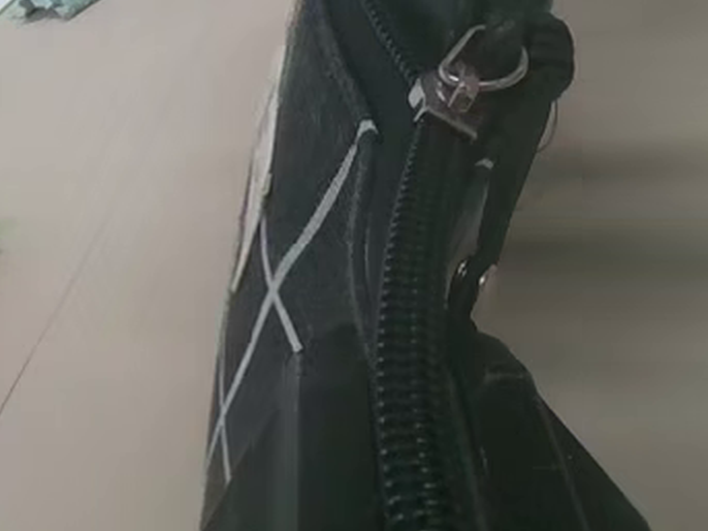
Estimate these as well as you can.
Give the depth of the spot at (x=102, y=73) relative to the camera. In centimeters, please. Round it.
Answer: 43
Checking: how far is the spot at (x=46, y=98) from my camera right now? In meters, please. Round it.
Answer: 0.45
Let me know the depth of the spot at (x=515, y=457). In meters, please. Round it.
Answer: 0.07
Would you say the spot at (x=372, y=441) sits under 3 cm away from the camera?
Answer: no
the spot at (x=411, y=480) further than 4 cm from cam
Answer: yes
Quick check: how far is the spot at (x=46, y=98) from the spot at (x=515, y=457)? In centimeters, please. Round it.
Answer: 44
